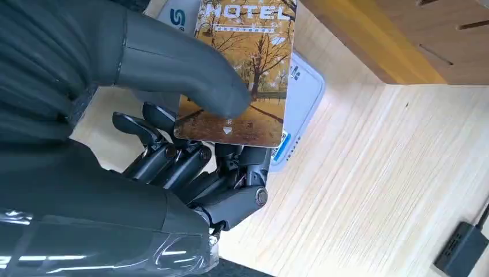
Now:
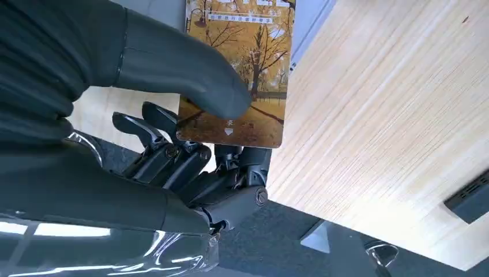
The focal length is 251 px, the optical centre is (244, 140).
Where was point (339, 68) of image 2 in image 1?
[327, 142]
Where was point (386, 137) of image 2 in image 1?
[372, 201]
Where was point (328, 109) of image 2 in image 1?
[322, 178]
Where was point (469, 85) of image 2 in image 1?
[422, 152]
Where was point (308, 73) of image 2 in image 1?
[303, 147]
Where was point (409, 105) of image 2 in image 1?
[384, 171]
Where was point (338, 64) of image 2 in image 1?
[326, 139]
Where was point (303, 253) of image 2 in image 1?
out of view
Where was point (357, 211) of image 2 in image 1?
out of view
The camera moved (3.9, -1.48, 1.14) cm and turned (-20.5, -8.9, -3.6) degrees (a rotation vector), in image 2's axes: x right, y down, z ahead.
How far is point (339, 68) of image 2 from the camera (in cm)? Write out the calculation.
Same point in image 1: (327, 142)
Lens distortion: small
Corrected for the turn = (327, 142) rotated by (20.5, 8.9, 3.6) degrees = (383, 53)
Disparity in x = 383 - 339 = 44 px
Pixels from centre = 383 - 244 = 139 px
Depth = (focal length * move right - pixels from centre * move ahead) / disparity = (251 * 3.9 - 139 * 1.14) / 44 = (978.9 - 158.46) / 44 = 820.44 / 44 = 18.6 cm
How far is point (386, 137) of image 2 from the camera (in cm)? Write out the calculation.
Same point in image 1: (372, 201)
Lens distortion: small
Corrected for the turn = (372, 201) rotated by (20.5, 8.9, 3.6) degrees = (420, 121)
Disparity in x = 420 - 386 = 34 px
Pixels from centre = 420 - 244 = 176 px
Depth = (focal length * move right - pixels from centre * move ahead) / disparity = (251 * 3.9 - 176 * 1.14) / 34 = (978.9 - 200.64) / 34 = 778.26 / 34 = 22.9 cm
